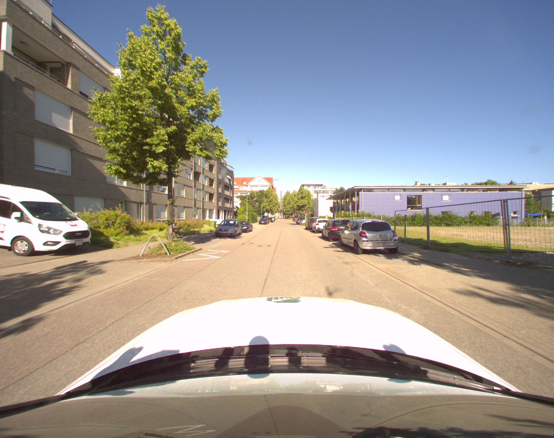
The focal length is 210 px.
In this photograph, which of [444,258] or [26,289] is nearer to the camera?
[26,289]

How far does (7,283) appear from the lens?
479cm

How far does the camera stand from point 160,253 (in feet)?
28.4

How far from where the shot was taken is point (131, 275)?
5905 millimetres

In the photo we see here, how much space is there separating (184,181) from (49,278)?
86.5 feet

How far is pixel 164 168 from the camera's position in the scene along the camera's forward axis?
7695 millimetres

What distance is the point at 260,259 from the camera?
801 cm

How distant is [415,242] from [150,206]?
2396 cm

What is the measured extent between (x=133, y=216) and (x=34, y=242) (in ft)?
44.3

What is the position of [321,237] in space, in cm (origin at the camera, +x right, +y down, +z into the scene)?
(335, 162, 1700)

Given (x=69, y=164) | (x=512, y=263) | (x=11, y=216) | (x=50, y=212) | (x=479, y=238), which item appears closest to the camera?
(x=512, y=263)

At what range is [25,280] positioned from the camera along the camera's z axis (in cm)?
514

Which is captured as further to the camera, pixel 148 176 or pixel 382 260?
pixel 148 176

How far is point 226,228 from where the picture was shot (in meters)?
17.2

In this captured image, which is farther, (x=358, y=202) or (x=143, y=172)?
(x=358, y=202)

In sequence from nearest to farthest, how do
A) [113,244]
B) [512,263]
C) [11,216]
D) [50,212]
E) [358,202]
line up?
[512,263]
[11,216]
[50,212]
[113,244]
[358,202]

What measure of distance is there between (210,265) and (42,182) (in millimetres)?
13310

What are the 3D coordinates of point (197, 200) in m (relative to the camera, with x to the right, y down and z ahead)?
(-13.59, -2.76, 33.83)

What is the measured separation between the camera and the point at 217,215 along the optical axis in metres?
42.4

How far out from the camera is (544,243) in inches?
415

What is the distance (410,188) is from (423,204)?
3.72m

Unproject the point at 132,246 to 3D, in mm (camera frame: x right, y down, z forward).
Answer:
(-7797, 1484, 10862)

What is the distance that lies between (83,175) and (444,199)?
1974 inches
